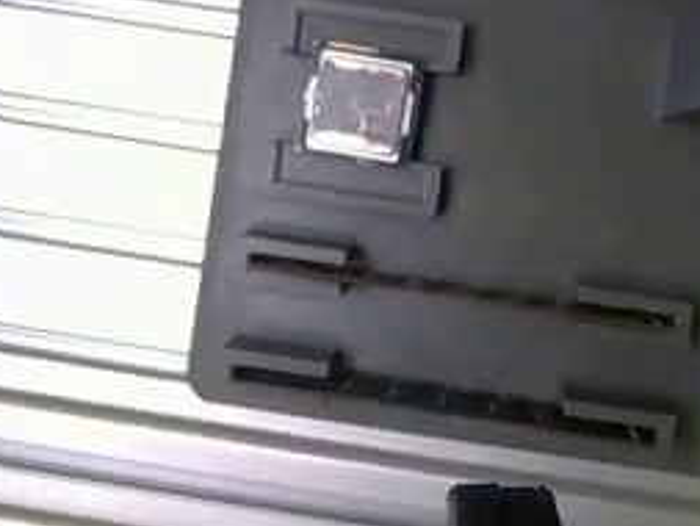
Is the square silver CPU chip at (358, 114) more than 1.8cm in width? Format: JSON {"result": true}
